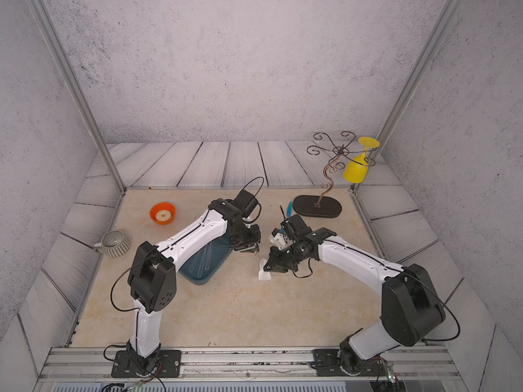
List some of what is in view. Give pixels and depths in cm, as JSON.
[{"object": "cream ring donut", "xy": [161, 215], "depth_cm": 107.7}, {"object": "aluminium front rail", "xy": [247, 364], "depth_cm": 75.6}, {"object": "yellow plastic goblet", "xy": [356, 171], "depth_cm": 98.8}, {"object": "grey striped ceramic mug", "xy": [109, 245], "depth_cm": 100.8}, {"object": "black metal scroll stand", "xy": [323, 206], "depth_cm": 112.9}, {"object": "orange plastic bowl", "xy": [162, 213], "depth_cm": 108.6}]
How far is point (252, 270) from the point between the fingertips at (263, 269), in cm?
11.3
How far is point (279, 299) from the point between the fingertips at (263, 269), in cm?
13.2
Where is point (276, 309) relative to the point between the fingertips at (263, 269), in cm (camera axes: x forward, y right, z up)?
1.0, 4.6, -14.1
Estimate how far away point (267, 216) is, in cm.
73.3
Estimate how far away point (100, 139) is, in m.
1.03
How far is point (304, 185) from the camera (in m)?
1.27
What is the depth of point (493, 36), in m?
0.62
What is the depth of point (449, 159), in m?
0.75
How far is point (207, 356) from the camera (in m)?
0.76
